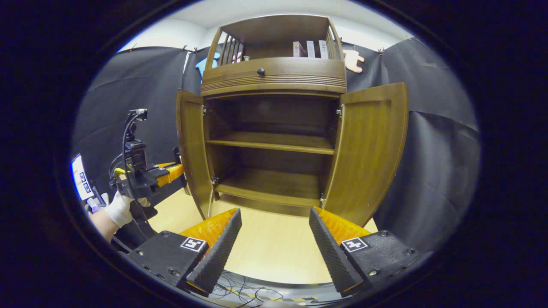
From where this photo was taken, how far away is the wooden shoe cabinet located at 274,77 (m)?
I'd say 0.39m.
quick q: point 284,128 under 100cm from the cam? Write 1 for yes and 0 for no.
1
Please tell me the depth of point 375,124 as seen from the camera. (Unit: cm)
Approximately 20cm.
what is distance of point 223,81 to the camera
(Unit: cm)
Close to 42cm.
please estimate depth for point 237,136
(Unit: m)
About 0.64m from the camera.
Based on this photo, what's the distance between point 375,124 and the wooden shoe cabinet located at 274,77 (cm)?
Around 36cm, point to point.
